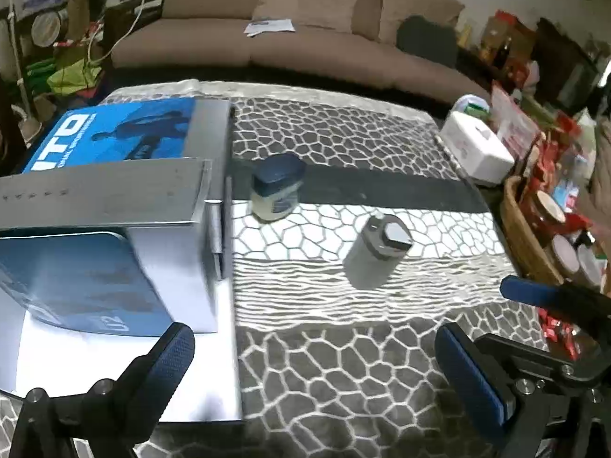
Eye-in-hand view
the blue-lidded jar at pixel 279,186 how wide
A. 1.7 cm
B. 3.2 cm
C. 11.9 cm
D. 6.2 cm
D
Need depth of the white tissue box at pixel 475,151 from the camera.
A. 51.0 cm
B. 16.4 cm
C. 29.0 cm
A
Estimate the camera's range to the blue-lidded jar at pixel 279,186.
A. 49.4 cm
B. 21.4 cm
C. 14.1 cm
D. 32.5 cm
D
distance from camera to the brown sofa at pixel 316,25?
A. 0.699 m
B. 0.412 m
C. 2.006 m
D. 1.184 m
D
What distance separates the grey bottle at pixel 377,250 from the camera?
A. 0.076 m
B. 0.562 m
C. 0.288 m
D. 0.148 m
C
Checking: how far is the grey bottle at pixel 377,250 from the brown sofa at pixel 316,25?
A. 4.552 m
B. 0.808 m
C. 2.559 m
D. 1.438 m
D
